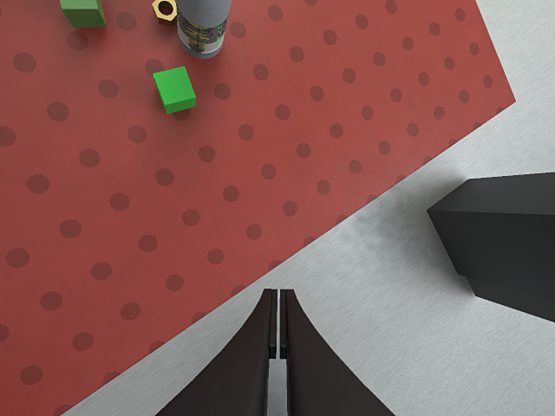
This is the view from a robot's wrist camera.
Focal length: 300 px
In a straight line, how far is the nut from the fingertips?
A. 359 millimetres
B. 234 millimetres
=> A
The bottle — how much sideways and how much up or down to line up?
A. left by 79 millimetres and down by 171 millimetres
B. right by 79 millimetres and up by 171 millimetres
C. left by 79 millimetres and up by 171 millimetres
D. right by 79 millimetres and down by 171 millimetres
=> C
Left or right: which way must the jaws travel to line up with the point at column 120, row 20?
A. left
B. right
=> A
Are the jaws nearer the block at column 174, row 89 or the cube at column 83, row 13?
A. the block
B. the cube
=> A
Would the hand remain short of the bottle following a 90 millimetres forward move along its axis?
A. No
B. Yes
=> B
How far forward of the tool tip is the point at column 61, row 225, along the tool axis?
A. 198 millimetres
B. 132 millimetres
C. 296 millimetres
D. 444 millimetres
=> A
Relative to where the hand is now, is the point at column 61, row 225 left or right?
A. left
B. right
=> A
